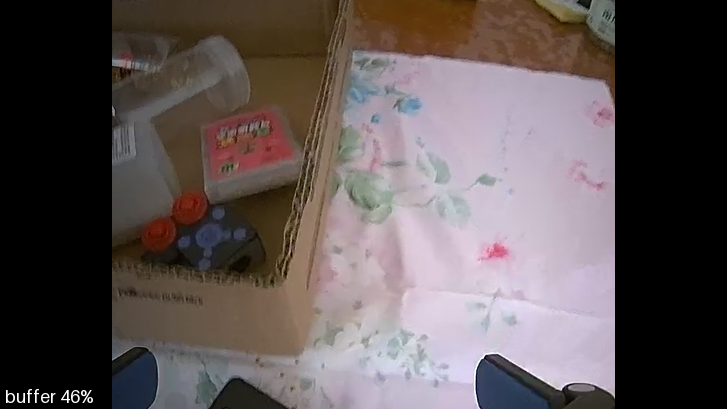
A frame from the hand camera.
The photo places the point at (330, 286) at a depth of 265 millimetres.
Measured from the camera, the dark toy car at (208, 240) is 231 millimetres away.
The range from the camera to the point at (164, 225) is 234 millimetres.
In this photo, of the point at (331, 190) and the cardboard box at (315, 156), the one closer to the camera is the cardboard box at (315, 156).
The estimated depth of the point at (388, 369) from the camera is 236 millimetres.
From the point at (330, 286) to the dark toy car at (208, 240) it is 72 millimetres.
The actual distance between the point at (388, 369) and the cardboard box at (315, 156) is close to 110 millimetres.
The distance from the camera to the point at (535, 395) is 100 millimetres.
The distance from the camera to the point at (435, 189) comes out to 309 millimetres.
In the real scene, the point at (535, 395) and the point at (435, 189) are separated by 215 millimetres, point to point.
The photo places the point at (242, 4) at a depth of 342 millimetres.
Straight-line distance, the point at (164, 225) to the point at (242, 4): 195 millimetres.
